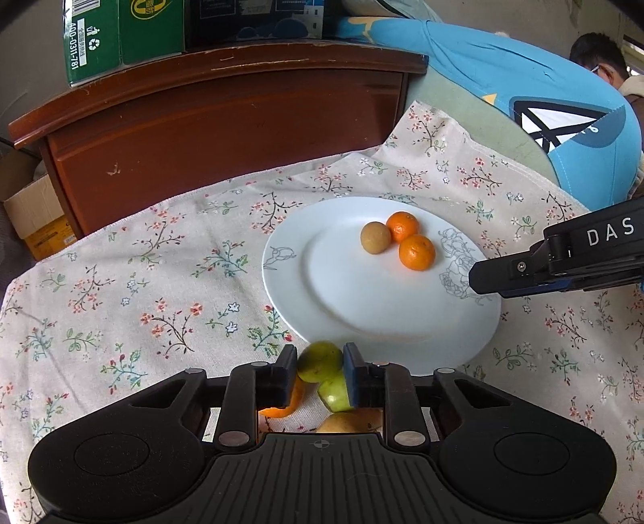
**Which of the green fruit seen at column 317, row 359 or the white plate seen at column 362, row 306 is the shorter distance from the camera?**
The green fruit.

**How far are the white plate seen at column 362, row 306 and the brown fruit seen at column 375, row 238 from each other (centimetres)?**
6.6 centimetres.

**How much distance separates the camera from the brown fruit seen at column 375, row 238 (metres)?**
0.256 metres.

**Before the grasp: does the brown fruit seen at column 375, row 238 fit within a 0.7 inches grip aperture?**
No.

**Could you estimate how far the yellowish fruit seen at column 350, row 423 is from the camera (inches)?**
6.0 inches.

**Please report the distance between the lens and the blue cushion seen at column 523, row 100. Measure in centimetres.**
23.1 centimetres.

